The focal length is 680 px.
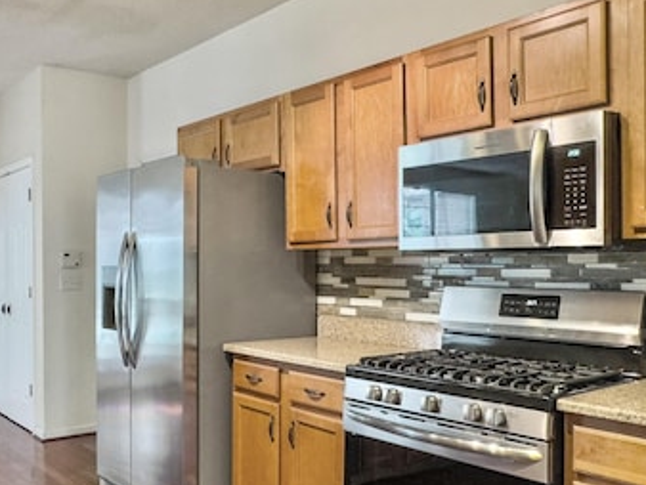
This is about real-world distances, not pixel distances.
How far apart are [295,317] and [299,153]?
33.1 inches

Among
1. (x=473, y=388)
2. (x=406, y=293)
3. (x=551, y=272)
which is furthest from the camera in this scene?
(x=406, y=293)

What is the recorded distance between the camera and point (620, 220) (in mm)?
2245

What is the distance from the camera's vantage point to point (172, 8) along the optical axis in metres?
3.76

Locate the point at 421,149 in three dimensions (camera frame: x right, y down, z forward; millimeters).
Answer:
(357, -348, 2678)

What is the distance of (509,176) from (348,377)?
2.94 ft

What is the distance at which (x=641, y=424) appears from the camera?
185 centimetres

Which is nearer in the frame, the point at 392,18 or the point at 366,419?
the point at 366,419

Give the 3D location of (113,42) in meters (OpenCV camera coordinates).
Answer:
(-1.35, -1.29, 4.25)

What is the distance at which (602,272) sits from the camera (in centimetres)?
254

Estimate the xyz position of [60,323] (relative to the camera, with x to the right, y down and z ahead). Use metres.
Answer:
(-1.89, 0.59, 4.61)

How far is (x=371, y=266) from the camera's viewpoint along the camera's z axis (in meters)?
3.32

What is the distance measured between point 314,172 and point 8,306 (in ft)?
10.8

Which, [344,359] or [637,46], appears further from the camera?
[344,359]

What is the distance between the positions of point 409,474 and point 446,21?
1877mm

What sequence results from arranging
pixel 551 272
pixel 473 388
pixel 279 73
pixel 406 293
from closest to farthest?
pixel 473 388 → pixel 551 272 → pixel 406 293 → pixel 279 73

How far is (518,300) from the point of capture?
2678 millimetres

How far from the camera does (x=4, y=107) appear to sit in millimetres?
5246

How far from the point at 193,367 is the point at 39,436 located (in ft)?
7.26

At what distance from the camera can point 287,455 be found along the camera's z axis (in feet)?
9.35

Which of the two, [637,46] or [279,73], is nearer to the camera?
[637,46]

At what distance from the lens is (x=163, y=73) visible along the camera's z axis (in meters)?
4.72

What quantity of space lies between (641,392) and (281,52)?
2536 millimetres
